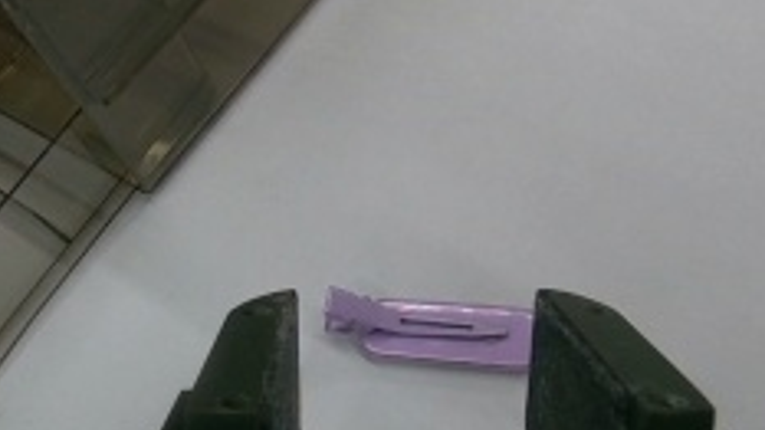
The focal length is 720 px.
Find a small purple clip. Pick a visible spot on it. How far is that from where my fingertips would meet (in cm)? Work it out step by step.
Where the fingertips would meet: at (416, 353), depth ≈ 11.2 cm
Small purple clip: at (461, 336), depth ≈ 17.1 cm
Forward = object depth − fingertip depth = 17.1 − 11.2 = 5.9 cm
Right of the fingertips ≈ 1.5 cm
Down from the fingertips ≈ 0.0 cm
Distance = √(forward² + right² + down²) = √(5.9² + 1.5² + 0.0²) = 6.1 cm
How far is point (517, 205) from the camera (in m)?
0.18
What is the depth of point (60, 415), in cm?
18.4
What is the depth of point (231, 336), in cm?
9.0
